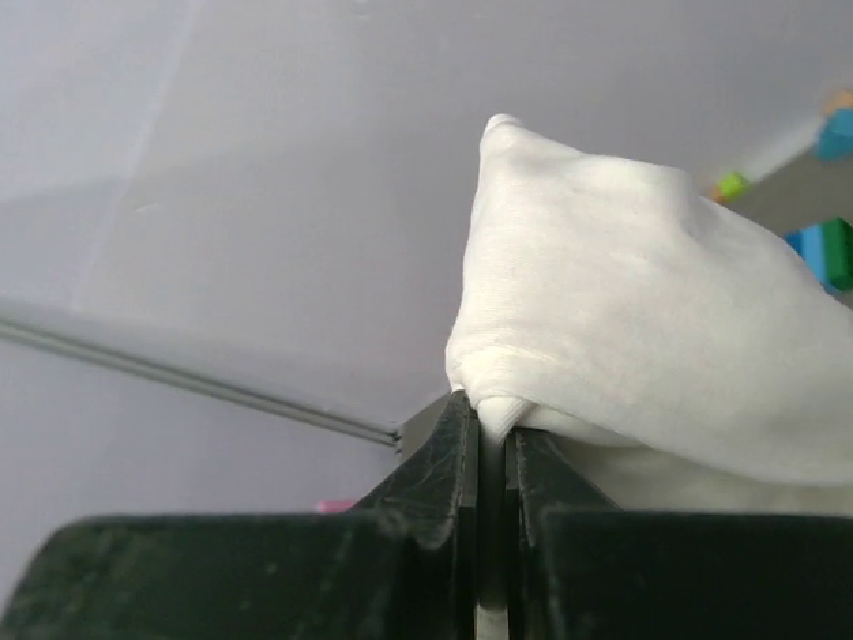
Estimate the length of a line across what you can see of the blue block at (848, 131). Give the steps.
True span ≈ 4.5 cm
Edges: (848, 109), (848, 154)
Apparent span = 154 - 109 = 45 px
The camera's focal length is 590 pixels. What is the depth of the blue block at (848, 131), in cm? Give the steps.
Depth = focal length × true span / apparent span = 590 × 4.5 / 45 = 59.0 cm
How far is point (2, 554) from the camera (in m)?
0.78
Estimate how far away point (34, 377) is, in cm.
90.0
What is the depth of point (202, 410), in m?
1.04
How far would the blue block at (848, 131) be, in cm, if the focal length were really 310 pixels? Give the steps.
Depth = focal length × true span / apparent span = 310 × 4.5 / 45 = 31.0 cm
